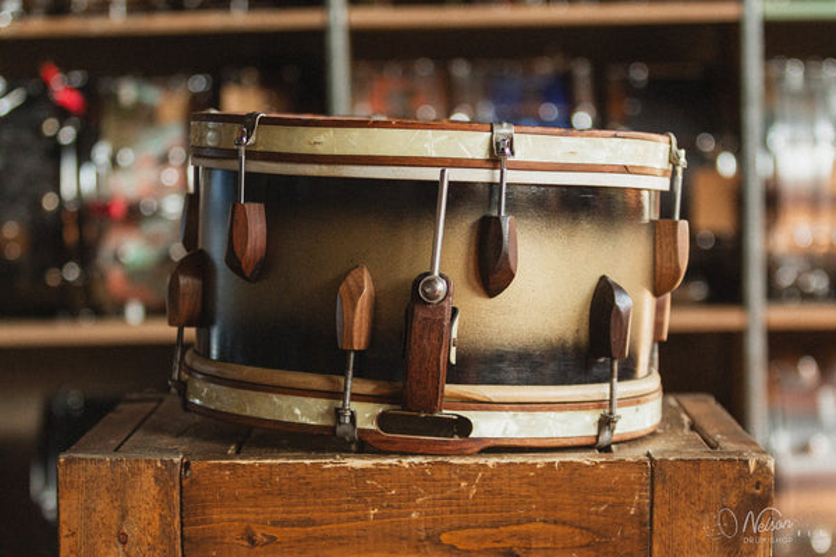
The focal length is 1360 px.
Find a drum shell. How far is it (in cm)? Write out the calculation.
Pixel: (401, 252)
Opposite edges: (209, 269), (648, 281)
Apparent span = √((648 - 209)² + (281 - 269)²) = 439 px
Physical span ≈ 34.9 cm
Depth = focal length · physical span / apparent span = 1360 · 34.9 / 439 = 108.1 cm
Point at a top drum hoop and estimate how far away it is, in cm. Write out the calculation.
Pixel: (434, 151)
Opposite edges: (191, 138), (668, 163)
Apparent span = √((668 - 191)² + (163 - 138)²) = 478 px
Physical span ≈ 37.4 cm
Depth = focal length · physical span / apparent span = 1360 · 37.4 / 478 = 106.4 cm
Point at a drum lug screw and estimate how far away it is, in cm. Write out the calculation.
Pixel: (609, 344)
Opposite edges: (606, 449), (610, 280)
Apparent span = √((610 - 606)² + (449 - 280)²) = 169 px
Physical span ≈ 13.3 cm
Depth = focal length · physical span / apparent span = 1360 · 13.3 / 169 = 107.0 cm
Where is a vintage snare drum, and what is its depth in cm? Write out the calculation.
Pixel: (428, 280)
Opposite edges: (177, 268), (670, 288)
Apparent span = √((670 - 177)² + (288 - 268)²) = 493 px
Physical span ≈ 39.1 cm
Depth = focal length · physical span / apparent span = 1360 · 39.1 / 493 = 107.9 cm
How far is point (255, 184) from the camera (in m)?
1.097
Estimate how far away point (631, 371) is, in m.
1.130
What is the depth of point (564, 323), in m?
1.081
